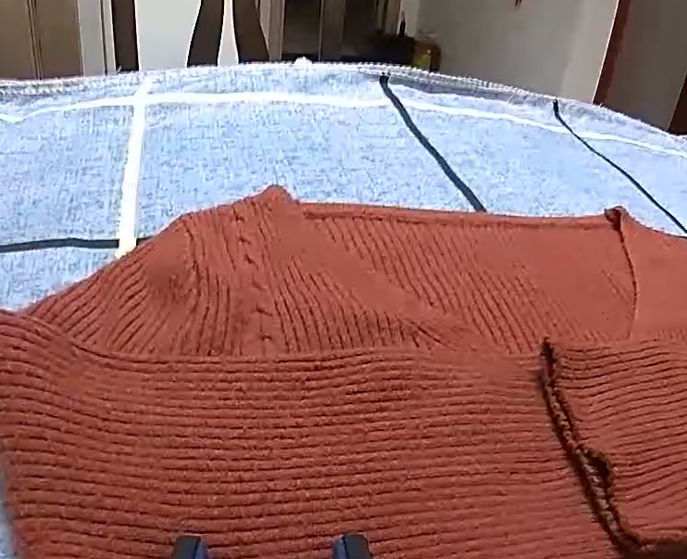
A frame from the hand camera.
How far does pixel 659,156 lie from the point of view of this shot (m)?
0.451 metres
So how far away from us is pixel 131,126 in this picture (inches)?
12.3 inches
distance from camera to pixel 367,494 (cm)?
13.1 centimetres
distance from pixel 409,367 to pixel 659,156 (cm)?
41.8 centimetres
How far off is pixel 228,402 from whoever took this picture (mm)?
144 millimetres
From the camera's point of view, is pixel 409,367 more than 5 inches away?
Yep
